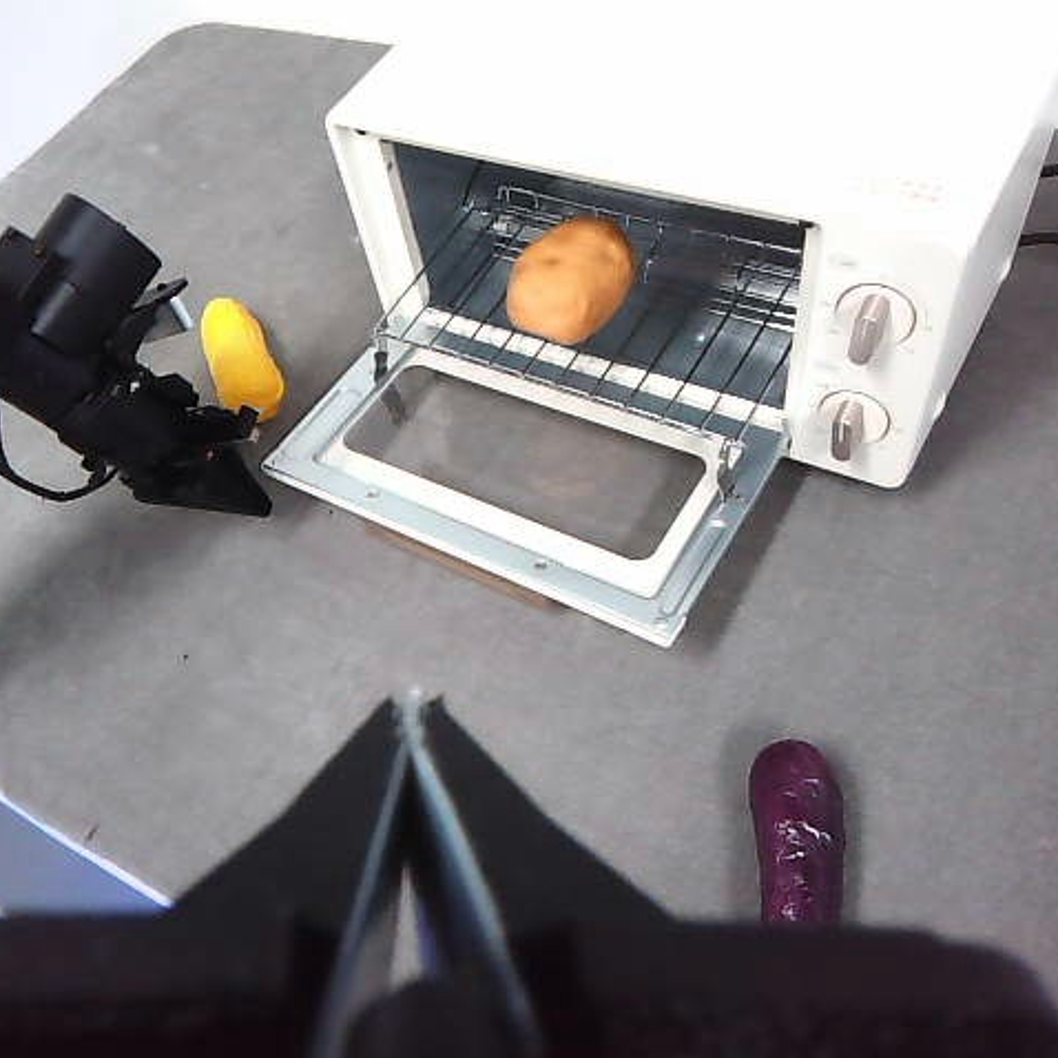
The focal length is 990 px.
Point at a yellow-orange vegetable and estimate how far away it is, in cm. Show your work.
Pixel: (240, 355)
Endpoints: (208, 371), (270, 348)
Size in the image = √((270 - 208)² + (371 - 348)²) = 66 px
Actual size ≈ 4.9 cm
Depth = focal length · actual size / size in the image = 990 · 4.9 / 66 = 73.5 cm
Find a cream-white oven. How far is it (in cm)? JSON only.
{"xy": [932, 200], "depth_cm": 45.8}
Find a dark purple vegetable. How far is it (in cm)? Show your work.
Pixel: (795, 826)
Endpoints: (755, 835), (843, 830)
Size in the image = √((843 - 755)² + (835 - 830)²) = 88 px
Actual size ≈ 4.0 cm
Depth = focal length · actual size / size in the image = 990 · 4.0 / 88 = 45.0 cm
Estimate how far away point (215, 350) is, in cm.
74.9
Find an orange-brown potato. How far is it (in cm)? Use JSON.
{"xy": [569, 277], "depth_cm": 58.0}
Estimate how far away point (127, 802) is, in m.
0.583
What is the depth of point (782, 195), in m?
0.479
